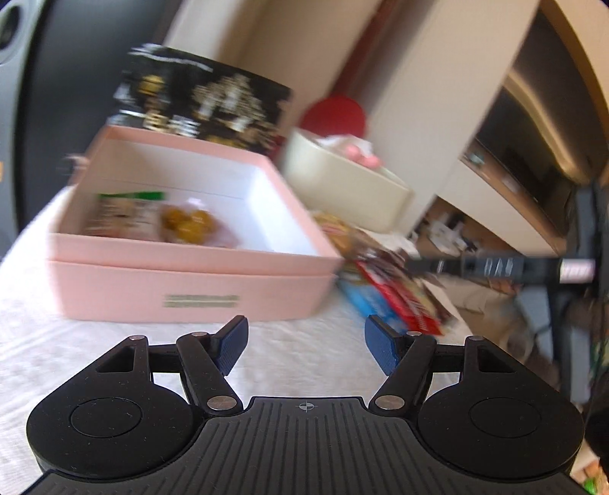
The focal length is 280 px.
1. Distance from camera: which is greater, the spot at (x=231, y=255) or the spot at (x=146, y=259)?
spot at (x=231, y=255)
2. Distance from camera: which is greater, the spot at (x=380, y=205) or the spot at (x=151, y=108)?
spot at (x=380, y=205)
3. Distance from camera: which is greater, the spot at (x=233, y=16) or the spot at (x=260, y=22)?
spot at (x=260, y=22)
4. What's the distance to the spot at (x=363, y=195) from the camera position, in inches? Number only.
17.4
